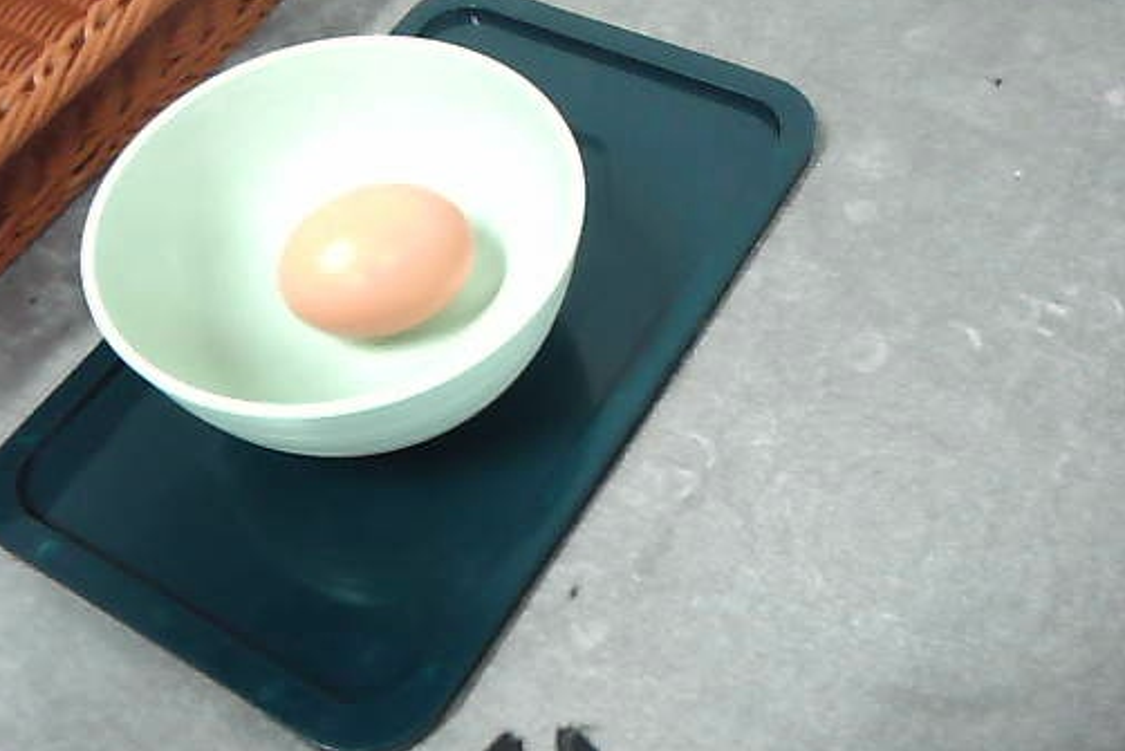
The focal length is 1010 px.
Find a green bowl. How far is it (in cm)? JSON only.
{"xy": [193, 245], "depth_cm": 29.9}
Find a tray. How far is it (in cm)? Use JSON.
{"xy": [364, 595], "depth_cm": 28.2}
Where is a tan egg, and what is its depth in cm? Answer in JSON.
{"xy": [377, 256], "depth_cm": 28.7}
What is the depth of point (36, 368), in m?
0.332
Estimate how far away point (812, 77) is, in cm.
36.2
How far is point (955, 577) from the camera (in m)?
0.273
